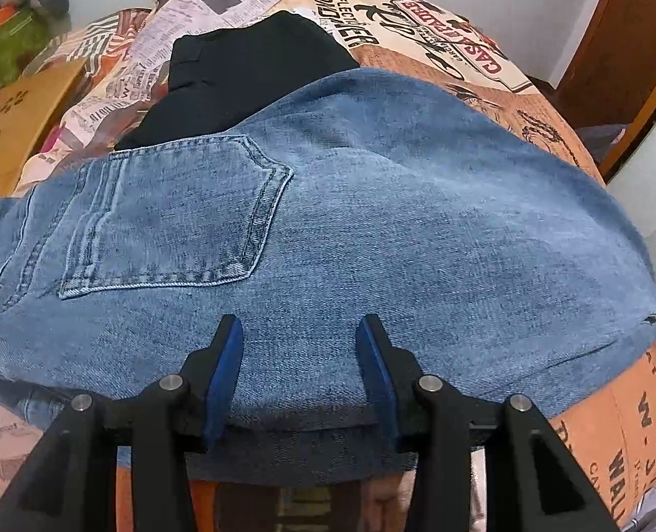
(1) What's the z-distance of the spot at pixel (x=234, y=163) from the camera?
(1) 0.049 metres
(2) 0.169 metres
(3) 0.073 metres
(4) 0.111 metres
Solution: (2) 0.169 metres
(2) How far into the scene is the printed bedspread at pixel (x=427, y=18), counting from the camera?
(1) 0.449 metres
(2) 0.319 metres
Solution: (1) 0.449 metres
(3) How much distance lies between the spot at pixel (x=234, y=163) and the folded black garment at pixel (x=248, y=69), point to point?
(1) 0.119 metres
(2) 0.346 metres
(3) 0.590 metres
(4) 0.203 metres
Solution: (4) 0.203 metres
(4) How far apart are the spot at pixel (x=282, y=361) and the printed bedspread at pixel (x=427, y=18) in real space, point to point?
(1) 1.148 metres
(2) 3.591 metres
(3) 0.649 metres
(4) 2.030 metres
Solution: (3) 0.649 metres
(5) depth from camera for the folded black garment at pixel (x=248, y=69)
(1) 0.292 metres
(2) 0.641 metres
(3) 0.133 metres
(4) 1.409 metres
Solution: (1) 0.292 metres
